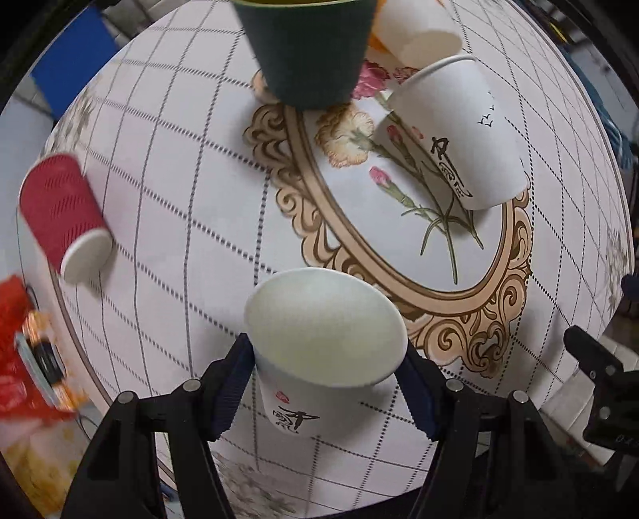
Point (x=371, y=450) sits 0.186 metres from the camera.
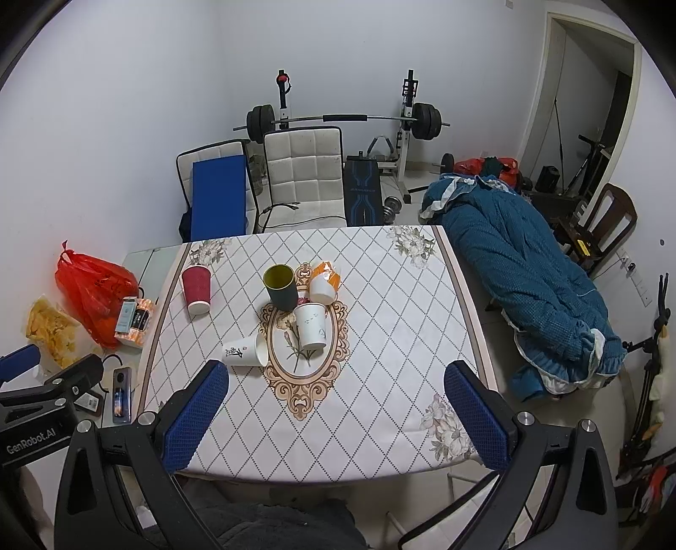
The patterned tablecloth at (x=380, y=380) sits 0.528 metres from the camera.
